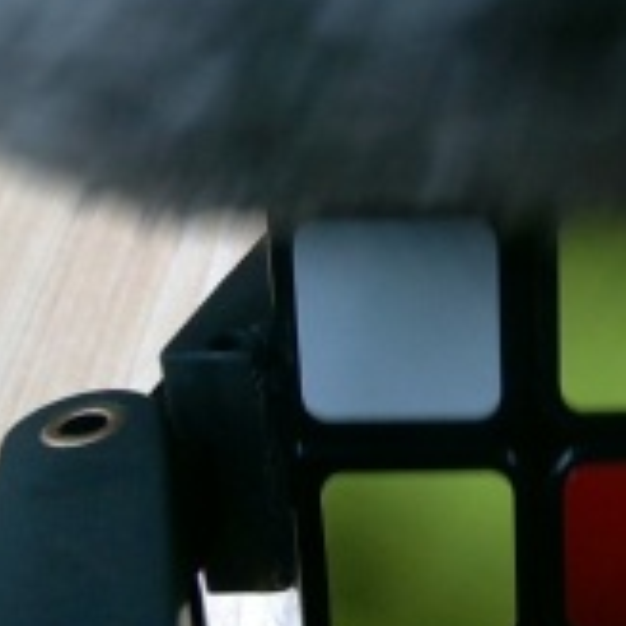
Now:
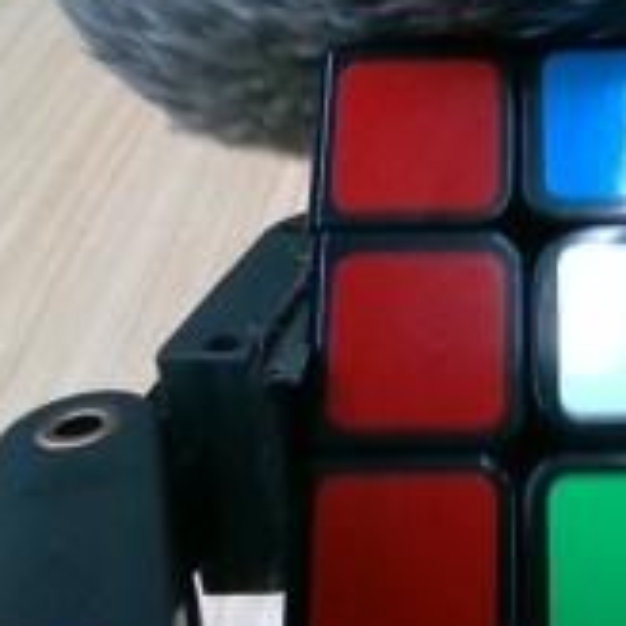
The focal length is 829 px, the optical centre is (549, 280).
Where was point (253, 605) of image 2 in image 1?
hidden
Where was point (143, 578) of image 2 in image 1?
on the gripper
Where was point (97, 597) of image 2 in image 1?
on the gripper
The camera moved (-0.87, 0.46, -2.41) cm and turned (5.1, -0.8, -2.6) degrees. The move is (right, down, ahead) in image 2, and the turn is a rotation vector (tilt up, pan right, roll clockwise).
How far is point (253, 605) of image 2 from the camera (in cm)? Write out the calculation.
In image 1: hidden, so can't triangulate
Depth ≈ 20.4 cm
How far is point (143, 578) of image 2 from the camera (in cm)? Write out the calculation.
In image 1: it moves with the camera, so can't triangulate
Depth ≈ 5.5 cm
